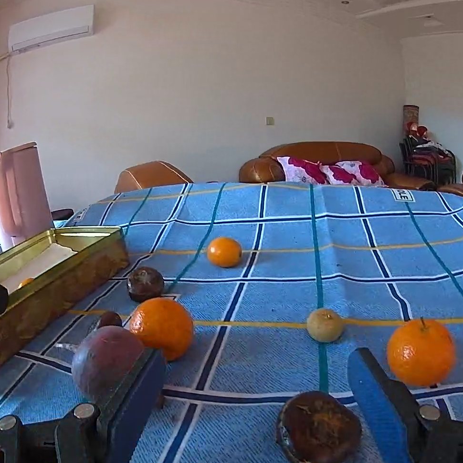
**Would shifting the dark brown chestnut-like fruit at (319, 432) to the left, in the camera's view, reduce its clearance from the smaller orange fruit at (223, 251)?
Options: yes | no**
yes

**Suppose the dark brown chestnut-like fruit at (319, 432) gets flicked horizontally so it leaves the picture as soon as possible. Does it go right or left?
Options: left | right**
right

